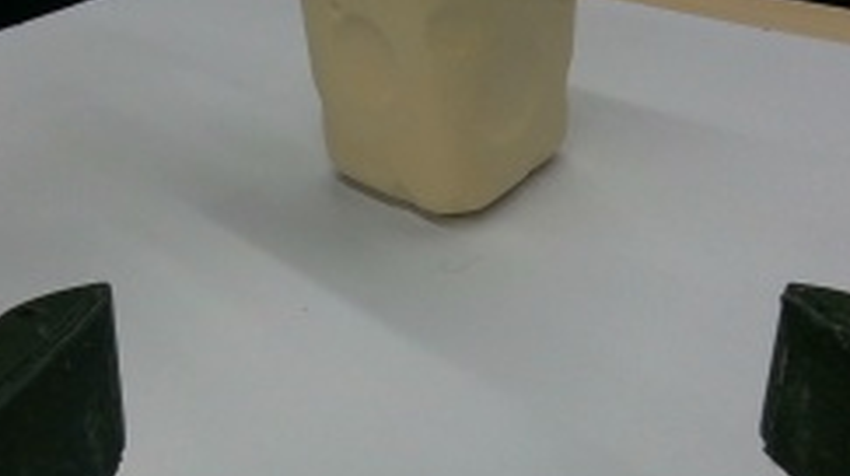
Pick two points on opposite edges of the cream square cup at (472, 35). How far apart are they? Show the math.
Physical size ≈ 9.8 cm
Endpoints: (306, 35), (571, 35)
Size in pixels = 571 - 306 = 265 px
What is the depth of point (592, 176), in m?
0.307
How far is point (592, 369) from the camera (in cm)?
22.7
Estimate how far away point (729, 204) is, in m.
0.282
